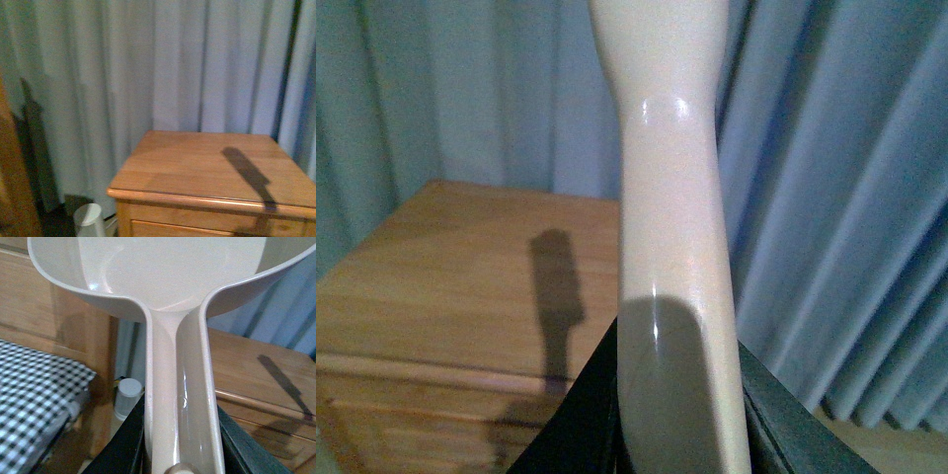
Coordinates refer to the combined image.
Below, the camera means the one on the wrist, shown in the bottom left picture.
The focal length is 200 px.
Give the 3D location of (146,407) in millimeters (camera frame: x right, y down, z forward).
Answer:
(-5, 19, 77)

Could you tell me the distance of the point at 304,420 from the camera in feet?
1.778

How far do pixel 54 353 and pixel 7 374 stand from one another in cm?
12.8

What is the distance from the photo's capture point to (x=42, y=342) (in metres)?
0.516

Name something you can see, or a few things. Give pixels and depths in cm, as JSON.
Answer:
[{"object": "pinkish dustpan", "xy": [173, 281], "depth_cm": 18.1}, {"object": "black-and-white checked pillow", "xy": [35, 394], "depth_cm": 37.4}]

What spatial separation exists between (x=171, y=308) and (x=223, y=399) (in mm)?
429

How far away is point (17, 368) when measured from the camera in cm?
42.7

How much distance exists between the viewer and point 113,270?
0.195 m

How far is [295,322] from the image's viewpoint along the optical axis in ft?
2.789

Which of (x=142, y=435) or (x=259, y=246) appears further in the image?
(x=259, y=246)

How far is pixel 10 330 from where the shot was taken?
20.54 inches

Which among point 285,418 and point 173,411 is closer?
point 173,411

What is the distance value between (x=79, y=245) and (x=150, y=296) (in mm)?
95

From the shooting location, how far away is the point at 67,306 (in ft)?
1.478

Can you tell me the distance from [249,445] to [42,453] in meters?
0.386

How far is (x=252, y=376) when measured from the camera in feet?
2.060

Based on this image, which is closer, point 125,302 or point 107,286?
point 125,302

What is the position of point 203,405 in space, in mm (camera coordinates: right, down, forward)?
(18, 18, 77)
